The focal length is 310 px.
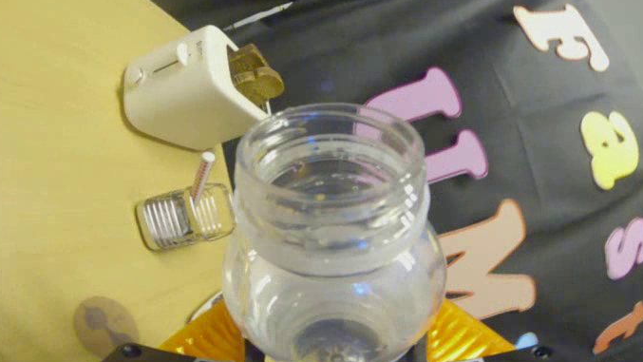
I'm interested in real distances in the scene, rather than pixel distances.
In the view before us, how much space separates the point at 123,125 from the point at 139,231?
177 mm

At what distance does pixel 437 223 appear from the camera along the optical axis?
0.720 metres

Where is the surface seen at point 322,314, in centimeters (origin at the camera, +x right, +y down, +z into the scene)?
(0.0, 4.6, 8.6)

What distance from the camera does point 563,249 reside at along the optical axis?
0.650 m

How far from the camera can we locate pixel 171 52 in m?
0.372

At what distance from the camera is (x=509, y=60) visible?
0.727 meters

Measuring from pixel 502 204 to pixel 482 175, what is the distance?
103 mm

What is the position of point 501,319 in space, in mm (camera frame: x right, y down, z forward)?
(470, 438, 659)

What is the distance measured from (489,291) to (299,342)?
30.39 inches

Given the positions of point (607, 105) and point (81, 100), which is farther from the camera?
point (607, 105)

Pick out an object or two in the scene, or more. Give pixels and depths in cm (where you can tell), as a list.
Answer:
- bottle (334, 245)
- cup (184, 217): 37.1 cm
- coaster (104, 324): 24.0 cm
- table (22, 98)
- toaster (194, 88): 37.9 cm

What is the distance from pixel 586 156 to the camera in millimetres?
657

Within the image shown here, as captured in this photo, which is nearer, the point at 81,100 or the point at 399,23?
the point at 81,100

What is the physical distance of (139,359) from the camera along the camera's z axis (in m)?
0.068

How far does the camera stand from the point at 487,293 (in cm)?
66.8

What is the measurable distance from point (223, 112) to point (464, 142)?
587 millimetres

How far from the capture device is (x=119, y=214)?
13.31 inches
